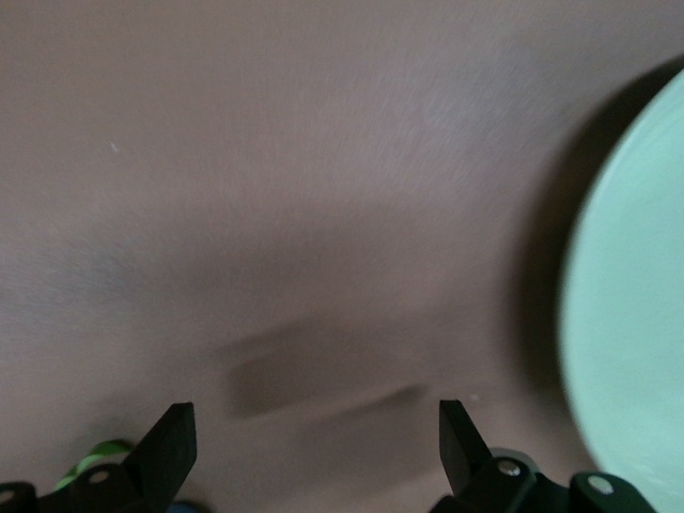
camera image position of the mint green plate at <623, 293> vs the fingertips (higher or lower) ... higher
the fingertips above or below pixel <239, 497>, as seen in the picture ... above
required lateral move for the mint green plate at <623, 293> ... right
